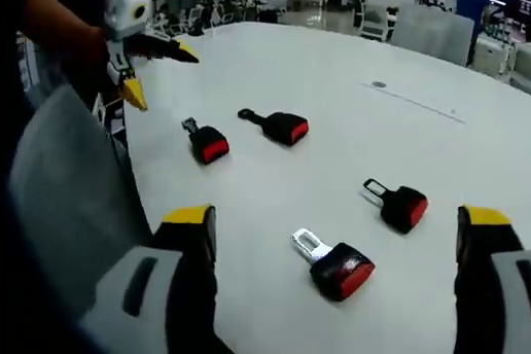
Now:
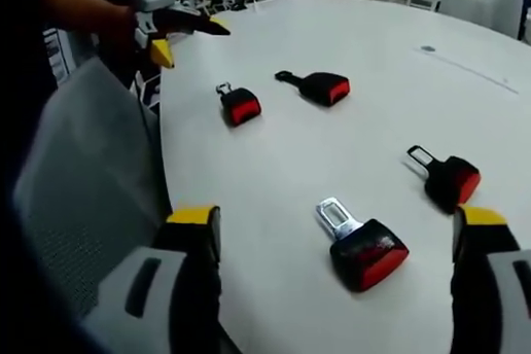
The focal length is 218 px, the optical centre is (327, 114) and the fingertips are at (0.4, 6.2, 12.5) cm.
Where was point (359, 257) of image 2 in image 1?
[335, 274]
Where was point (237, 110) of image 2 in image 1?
[206, 149]
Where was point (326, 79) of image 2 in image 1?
[287, 119]
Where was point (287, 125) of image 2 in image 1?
[254, 164]
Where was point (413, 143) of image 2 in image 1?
[367, 177]
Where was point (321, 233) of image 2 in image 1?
[299, 258]
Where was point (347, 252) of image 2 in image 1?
[324, 271]
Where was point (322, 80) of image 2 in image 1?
[283, 120]
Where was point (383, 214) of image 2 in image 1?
[348, 238]
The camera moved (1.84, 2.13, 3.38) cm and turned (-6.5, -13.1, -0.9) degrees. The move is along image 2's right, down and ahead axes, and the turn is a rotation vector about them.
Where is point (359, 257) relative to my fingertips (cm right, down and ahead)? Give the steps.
Match in image 1: (335, 274)
Lens distortion: too large to triangulate
Depth ≈ 12.7 cm
Right of the camera ≈ 2.2 cm
Down from the camera ≈ 10.0 cm
Offset = (right, down, depth) − fingertips = (2.2, 10.0, 12.7) − (0.4, 6.2, 12.5) = (1.8, 3.8, 0.2) cm
Between the fingers? no
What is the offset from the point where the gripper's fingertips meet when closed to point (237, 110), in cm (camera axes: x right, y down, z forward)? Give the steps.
Match in image 1: (206, 149)
Lens distortion: too large to triangulate
Depth ≈ 28.7 cm
Right of the camera ≈ -12.7 cm
Down from the camera ≈ -0.5 cm
Offset = (right, down, depth) − fingertips = (-12.7, -0.5, 28.7) − (0.4, 6.2, 12.5) = (-13.1, -6.7, 16.2) cm
Between the fingers? no
